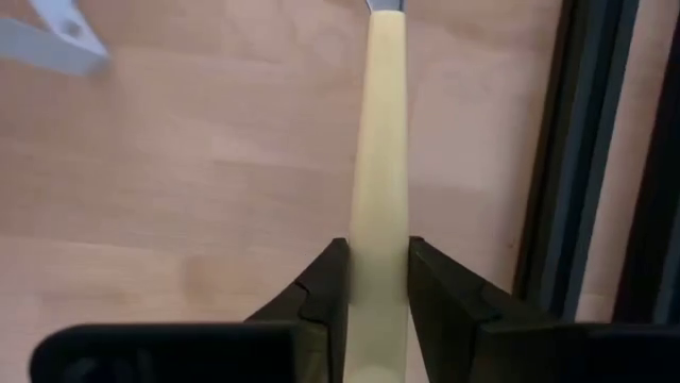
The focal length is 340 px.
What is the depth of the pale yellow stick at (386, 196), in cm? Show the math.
Actual size ≈ 1.6 cm
Edge pixels: (353, 196), (406, 197)
Size in pixels = √((406 - 353)² + (197 - 196)²) = 53 px
Distance = focal length × actual size / size in pixels = 340 × 1.6 / 53 = 10.3 cm
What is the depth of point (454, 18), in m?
0.157
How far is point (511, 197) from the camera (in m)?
0.168
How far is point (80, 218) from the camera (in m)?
0.162
